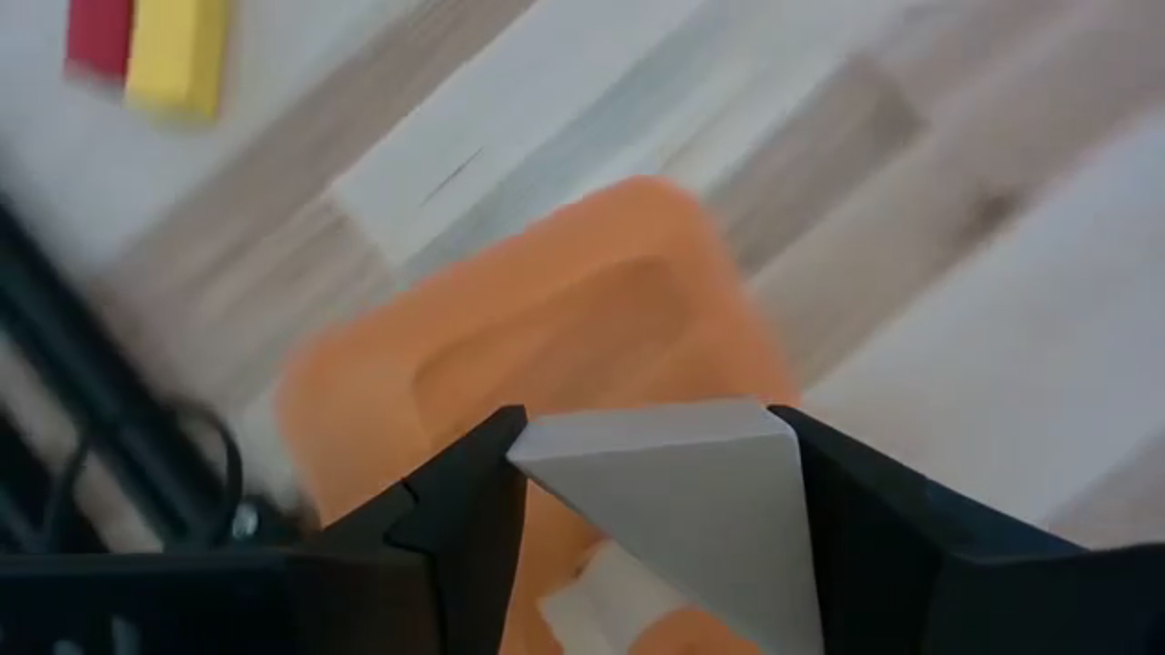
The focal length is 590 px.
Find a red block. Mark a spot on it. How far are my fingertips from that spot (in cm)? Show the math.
Where the fingertips would meet: pixel (643, 436), depth ~ 11.0 cm
Red block: pixel (99, 35), depth ~ 22.1 cm
Ahead = object depth - fingertip depth = 22.1 - 11.0 = 11.1 cm
Right of the fingertips ~ -19.5 cm
Down from the fingertips ~ -13.2 cm
Total distance = sqrt(ahead**2 + right**2 + down**2) = sqrt(11.1**2 + (-19.5)**2 + (-13.2)**2) = 26.0 cm
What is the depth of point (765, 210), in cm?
21.5
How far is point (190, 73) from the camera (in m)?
0.219
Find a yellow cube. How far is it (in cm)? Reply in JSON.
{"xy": [179, 26], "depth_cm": 21.8}
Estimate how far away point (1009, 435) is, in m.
0.208
